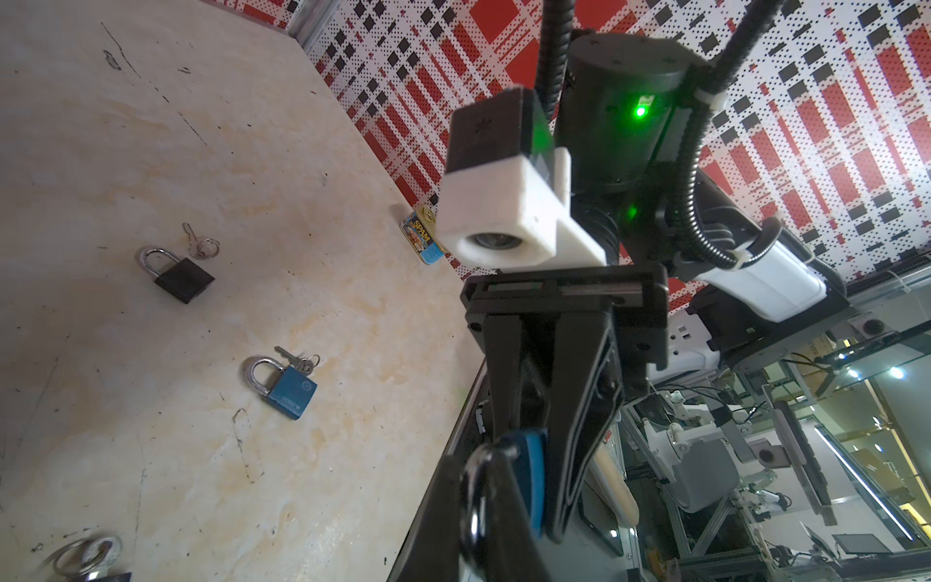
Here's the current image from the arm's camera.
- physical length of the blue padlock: 66 mm.
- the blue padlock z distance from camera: 308 mm.
